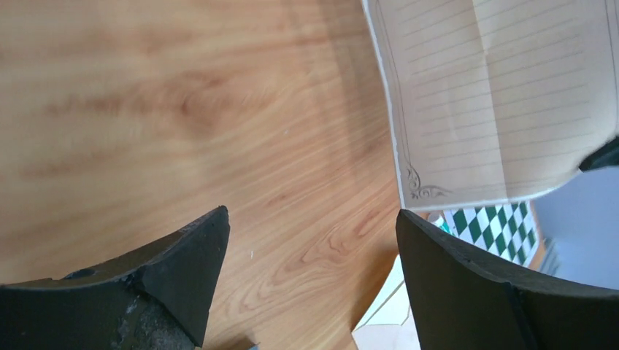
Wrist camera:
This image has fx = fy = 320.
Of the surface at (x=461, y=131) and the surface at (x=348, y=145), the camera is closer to the surface at (x=461, y=131).
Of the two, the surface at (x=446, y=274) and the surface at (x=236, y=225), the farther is the surface at (x=236, y=225).
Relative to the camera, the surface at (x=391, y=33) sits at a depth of 300 mm.
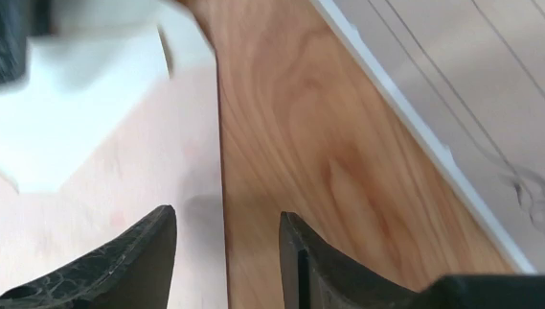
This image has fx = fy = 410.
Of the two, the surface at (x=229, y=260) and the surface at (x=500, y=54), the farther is the surface at (x=229, y=260).
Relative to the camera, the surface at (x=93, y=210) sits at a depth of 165 mm.
